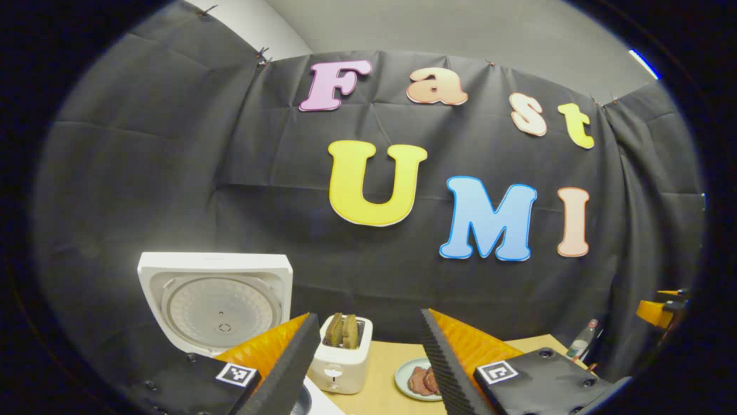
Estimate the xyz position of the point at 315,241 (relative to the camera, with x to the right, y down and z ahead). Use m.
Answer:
(-0.191, 0.140, 0.791)

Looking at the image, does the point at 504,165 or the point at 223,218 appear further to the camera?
the point at 223,218

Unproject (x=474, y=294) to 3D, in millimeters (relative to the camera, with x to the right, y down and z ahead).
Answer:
(386, 354, 698)

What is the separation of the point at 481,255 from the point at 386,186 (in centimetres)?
43.4

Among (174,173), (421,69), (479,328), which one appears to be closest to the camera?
(174,173)

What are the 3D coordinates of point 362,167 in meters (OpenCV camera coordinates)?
(-0.021, -0.162, 0.791)

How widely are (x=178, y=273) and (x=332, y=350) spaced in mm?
381

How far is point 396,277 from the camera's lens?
2.468 feet

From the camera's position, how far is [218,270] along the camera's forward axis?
25.5 centimetres

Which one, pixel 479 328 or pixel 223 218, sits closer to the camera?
pixel 479 328

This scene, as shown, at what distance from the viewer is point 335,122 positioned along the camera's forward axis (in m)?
0.84

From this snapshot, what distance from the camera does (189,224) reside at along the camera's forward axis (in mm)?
698

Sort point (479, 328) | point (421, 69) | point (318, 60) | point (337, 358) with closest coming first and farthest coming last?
1. point (337, 358)
2. point (479, 328)
3. point (421, 69)
4. point (318, 60)

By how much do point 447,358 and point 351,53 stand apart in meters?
1.27

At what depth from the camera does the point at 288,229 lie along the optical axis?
806mm

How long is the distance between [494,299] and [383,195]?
608 mm

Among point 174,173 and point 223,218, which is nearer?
point 174,173

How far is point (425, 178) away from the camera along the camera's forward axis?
0.77 m

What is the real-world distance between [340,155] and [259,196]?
37.2cm

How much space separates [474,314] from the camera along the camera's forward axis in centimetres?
69.2

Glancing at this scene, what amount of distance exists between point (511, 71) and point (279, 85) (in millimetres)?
1114

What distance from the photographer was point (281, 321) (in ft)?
1.20

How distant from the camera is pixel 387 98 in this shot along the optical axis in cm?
82.3
